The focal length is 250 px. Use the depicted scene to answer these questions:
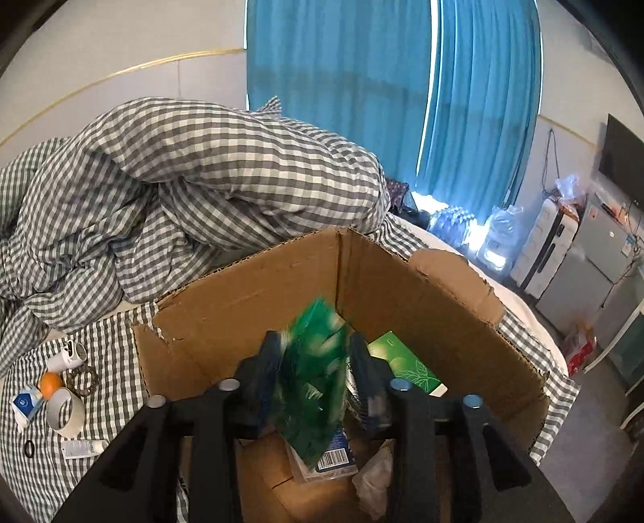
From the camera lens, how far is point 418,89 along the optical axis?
146.5 centimetres

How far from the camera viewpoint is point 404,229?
20.43 inches

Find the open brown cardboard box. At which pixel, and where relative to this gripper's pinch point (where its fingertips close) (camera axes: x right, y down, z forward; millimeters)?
[257,289], offset (-59, -20, 132)

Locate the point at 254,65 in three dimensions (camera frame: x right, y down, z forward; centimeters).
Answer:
(-30.2, -108.7, 91.7)

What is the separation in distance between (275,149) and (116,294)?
39.5 cm

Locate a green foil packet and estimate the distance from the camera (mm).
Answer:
[314, 387], 96 mm

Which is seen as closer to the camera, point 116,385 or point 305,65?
point 116,385

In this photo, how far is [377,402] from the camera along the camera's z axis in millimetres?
73

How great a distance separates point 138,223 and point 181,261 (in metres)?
0.108

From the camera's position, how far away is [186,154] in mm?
238

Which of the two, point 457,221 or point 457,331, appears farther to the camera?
point 457,221

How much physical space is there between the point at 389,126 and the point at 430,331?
1898 millimetres

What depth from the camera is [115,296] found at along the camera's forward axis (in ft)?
1.193

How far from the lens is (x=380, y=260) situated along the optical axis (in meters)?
0.256

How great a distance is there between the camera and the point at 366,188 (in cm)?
31.2

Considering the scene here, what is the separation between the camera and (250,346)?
305mm

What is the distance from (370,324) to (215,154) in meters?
0.280

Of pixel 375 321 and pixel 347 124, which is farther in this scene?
pixel 347 124

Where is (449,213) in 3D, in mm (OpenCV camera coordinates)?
(977, -445, 1548)
